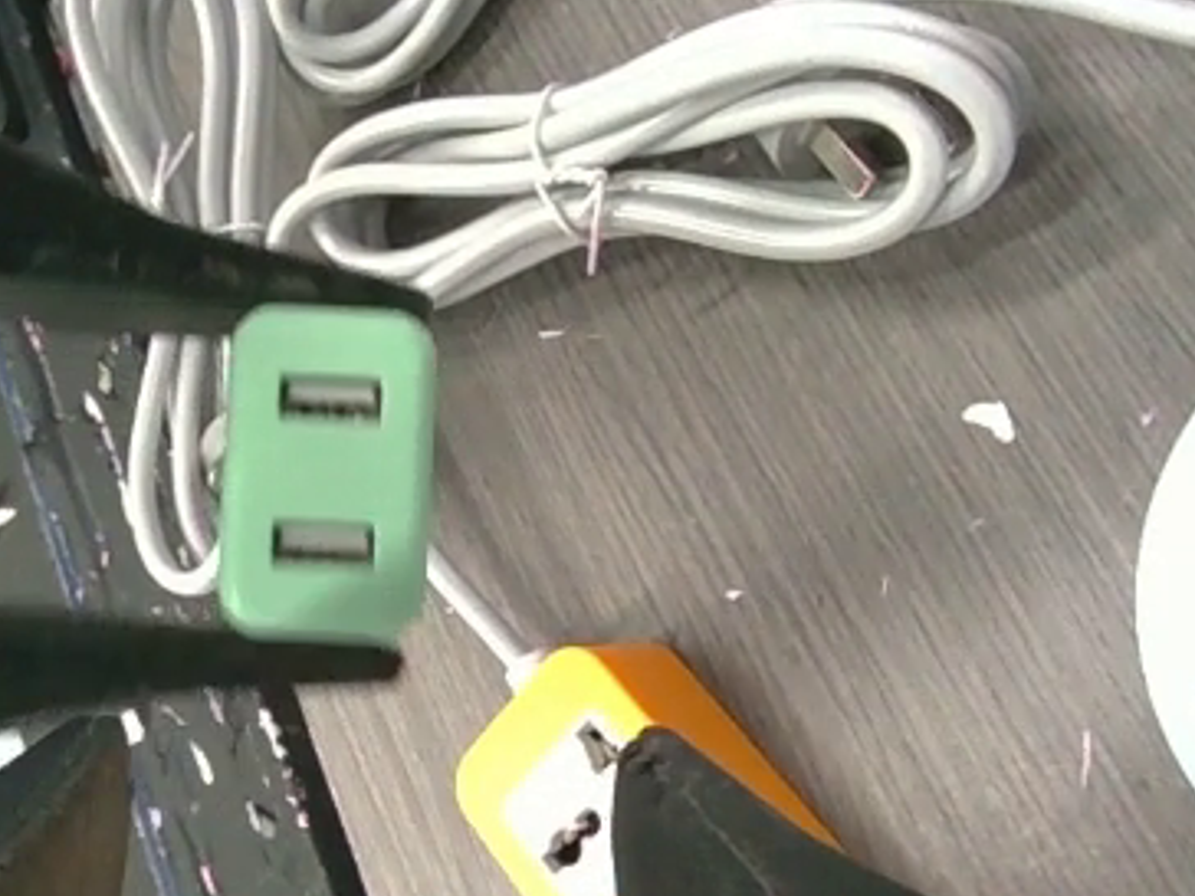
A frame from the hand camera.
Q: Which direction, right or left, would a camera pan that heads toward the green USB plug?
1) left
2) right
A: 1) left
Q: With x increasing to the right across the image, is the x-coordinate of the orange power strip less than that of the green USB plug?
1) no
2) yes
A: 1) no
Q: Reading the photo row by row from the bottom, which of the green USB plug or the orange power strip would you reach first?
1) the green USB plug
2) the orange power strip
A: 2) the orange power strip
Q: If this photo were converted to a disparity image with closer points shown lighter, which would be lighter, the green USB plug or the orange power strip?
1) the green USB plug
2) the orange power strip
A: 1) the green USB plug
